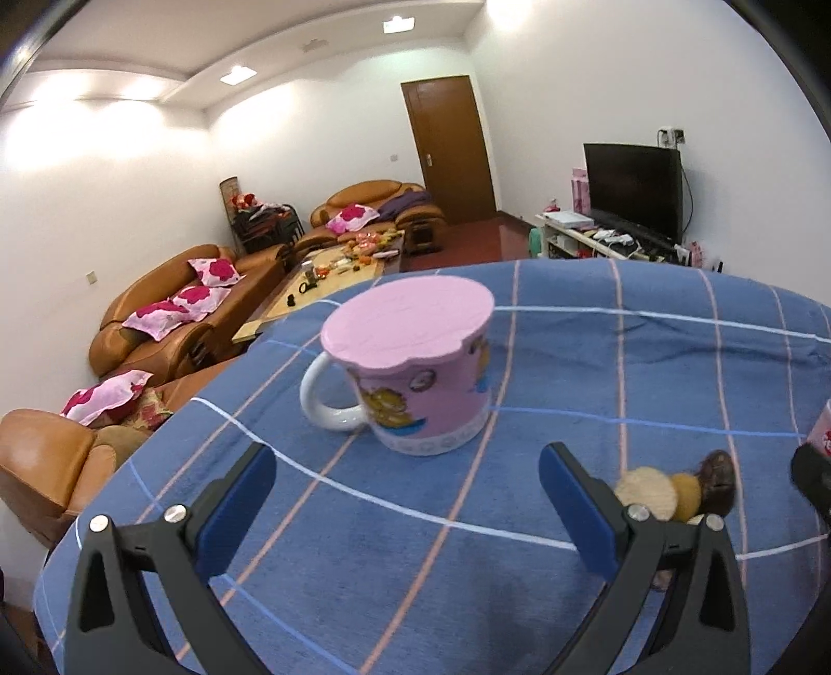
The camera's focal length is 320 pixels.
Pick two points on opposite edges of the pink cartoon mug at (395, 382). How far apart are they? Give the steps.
Real size ≈ 11.2 cm
Edges: (393, 449), (400, 280)
Size in the image = √((400 - 393)² + (449 - 280)²) = 169 px
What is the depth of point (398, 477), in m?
0.181
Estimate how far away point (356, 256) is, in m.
1.775
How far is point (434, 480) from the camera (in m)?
0.174
